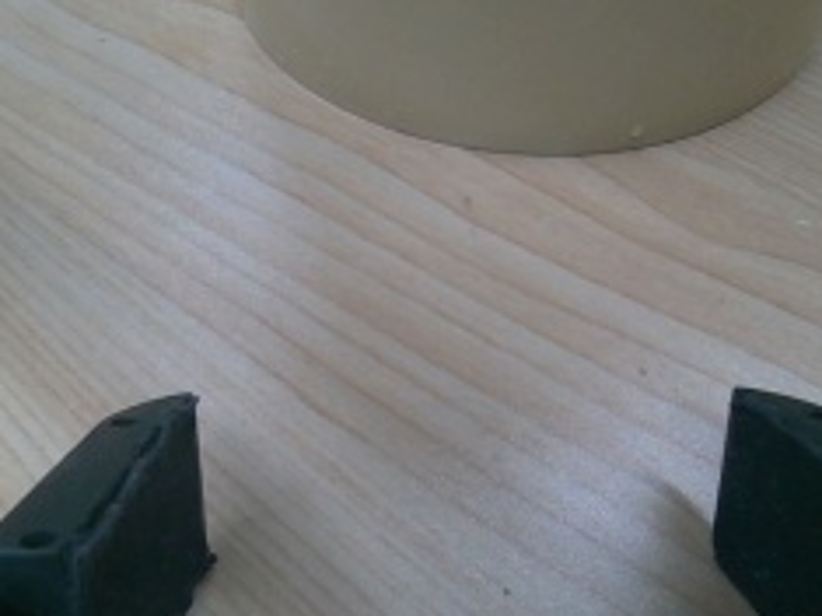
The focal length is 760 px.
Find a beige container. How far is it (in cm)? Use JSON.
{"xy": [543, 61], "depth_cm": 12.6}
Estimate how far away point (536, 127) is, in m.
0.137
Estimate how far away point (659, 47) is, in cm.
12.5
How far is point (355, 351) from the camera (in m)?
0.121
